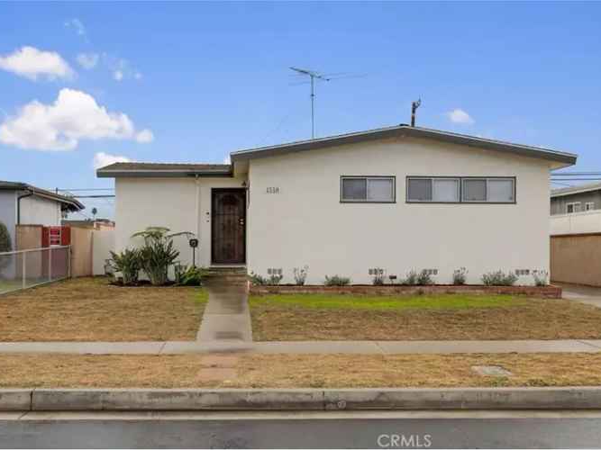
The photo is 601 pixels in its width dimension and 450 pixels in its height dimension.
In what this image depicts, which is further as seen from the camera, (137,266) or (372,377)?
(137,266)

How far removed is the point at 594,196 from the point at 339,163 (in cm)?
1715

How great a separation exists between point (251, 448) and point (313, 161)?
35.2 feet

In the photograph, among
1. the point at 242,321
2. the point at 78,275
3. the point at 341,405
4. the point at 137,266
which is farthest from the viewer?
the point at 78,275

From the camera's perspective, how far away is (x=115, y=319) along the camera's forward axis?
36.2ft

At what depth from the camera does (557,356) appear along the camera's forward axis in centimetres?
841

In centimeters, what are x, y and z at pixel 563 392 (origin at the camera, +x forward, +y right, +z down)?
(656, 288, 184)

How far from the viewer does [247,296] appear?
1440 centimetres

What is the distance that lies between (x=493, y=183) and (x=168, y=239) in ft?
30.9

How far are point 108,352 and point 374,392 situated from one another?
412 centimetres

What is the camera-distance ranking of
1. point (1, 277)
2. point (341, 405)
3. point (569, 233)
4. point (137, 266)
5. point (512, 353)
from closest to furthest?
point (341, 405) → point (512, 353) → point (1, 277) → point (137, 266) → point (569, 233)

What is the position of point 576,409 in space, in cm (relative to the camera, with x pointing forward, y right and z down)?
(650, 299, 200)

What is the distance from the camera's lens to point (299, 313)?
1168cm

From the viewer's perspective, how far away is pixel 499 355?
335 inches

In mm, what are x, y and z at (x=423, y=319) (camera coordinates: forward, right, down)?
(11250, 2332, 1797)

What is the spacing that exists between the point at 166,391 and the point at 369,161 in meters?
10.2

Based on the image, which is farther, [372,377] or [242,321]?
[242,321]

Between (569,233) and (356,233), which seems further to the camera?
(569,233)

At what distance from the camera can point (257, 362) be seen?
7.86 meters

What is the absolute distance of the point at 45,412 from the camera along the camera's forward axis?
20.0 feet

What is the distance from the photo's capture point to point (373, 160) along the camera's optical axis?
1530 cm

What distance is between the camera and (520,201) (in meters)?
15.5

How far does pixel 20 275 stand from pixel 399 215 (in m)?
9.96
